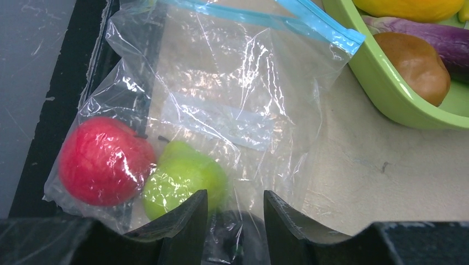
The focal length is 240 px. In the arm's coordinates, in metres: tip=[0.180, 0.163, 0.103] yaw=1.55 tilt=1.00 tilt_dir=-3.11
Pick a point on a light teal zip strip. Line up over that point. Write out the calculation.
Light teal zip strip: at (316, 30)
Where the gripper would land: (242, 196)
Error right in the image ≈ 0.061 m
Error up in the image ≈ 0.117 m
Image right, in the arm's axes = (cos(yaw), sin(yaw)) = (cos(1.55), sin(1.55)) = (0.021, 1.000)
Image up, in the arm's axes = (-sin(yaw), cos(yaw)) = (-1.000, 0.021)
Move = error right × image right + error up × image up = 0.061 × (0.021, 1.000) + 0.117 × (-1.000, 0.021) = (-0.116, 0.063) m
Target = tip + move = (0.180, 0.163) + (-0.116, 0.063) = (0.064, 0.226) m
Length of the move = √((-0.116)² + 0.063²) = 0.132 m
Already lined up (within 0.02 m)? 0.132 ≥ 0.02, so no
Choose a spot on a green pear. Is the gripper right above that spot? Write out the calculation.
Green pear: at (189, 172)
Where the gripper would land: (242, 196)
Error right in the image ≈ -0.039 m
Error up in the image ≈ 0.018 m
Image right, in the arm's axes = (cos(yaw), sin(yaw)) = (cos(1.55), sin(1.55)) = (0.021, 1.000)
Image up, in the arm's axes = (-sin(yaw), cos(yaw)) = (-1.000, 0.021)
Move = error right × image right + error up × image up = -0.039 × (0.021, 1.000) + 0.018 × (-1.000, 0.021) = (-0.019, -0.039) m
Target = tip + move = (0.180, 0.163) + (-0.019, -0.039) = (0.161, 0.124) m
Length of the move = √((-0.019)² + (-0.039)²) = 0.043 m
Lined up (within 0.02 m)? 0.043 ≥ 0.02, so no
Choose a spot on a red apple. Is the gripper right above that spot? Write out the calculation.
Red apple: at (106, 158)
Where the gripper would land: (242, 196)
Error right in the image ≈ -0.104 m
Error up in the image ≈ 0.029 m
Image right, in the arm's axes = (cos(yaw), sin(yaw)) = (cos(1.55), sin(1.55)) = (0.021, 1.000)
Image up, in the arm's axes = (-sin(yaw), cos(yaw)) = (-1.000, 0.021)
Move = error right × image right + error up × image up = -0.104 × (0.021, 1.000) + 0.029 × (-1.000, 0.021) = (-0.031, -0.103) m
Target = tip + move = (0.180, 0.163) + (-0.031, -0.103) = (0.149, 0.060) m
Length of the move = √((-0.031)² + (-0.103)²) = 0.108 m
Lined up (within 0.02 m)? 0.108 ≥ 0.02, so no
